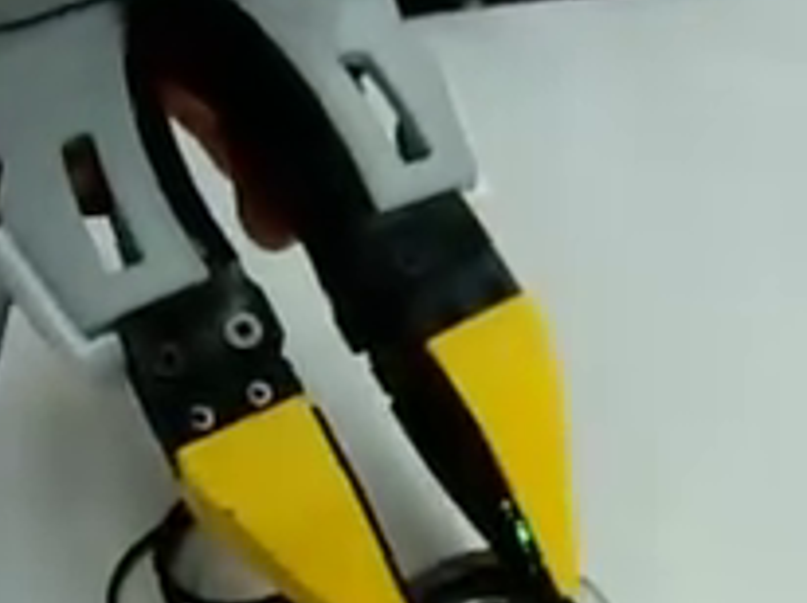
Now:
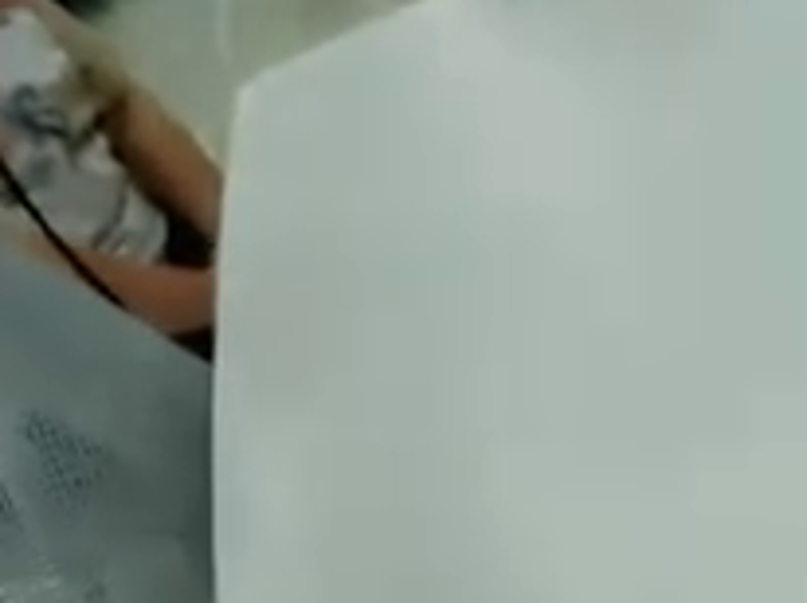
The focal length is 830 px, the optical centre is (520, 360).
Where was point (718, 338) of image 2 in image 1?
hidden
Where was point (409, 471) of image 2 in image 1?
hidden
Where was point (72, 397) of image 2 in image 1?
out of view
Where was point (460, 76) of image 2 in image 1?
hidden
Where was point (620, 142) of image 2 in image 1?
hidden
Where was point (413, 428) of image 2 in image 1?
hidden
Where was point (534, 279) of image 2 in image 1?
hidden
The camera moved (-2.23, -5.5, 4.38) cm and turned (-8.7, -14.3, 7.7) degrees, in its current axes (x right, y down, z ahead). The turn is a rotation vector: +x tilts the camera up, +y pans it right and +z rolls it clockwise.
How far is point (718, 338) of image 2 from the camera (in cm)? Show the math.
Match in image 1: hidden, so can't triangulate
Depth ≈ 20.6 cm
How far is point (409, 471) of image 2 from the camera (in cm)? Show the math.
Match in image 1: hidden, so can't triangulate
Depth ≈ 20.5 cm
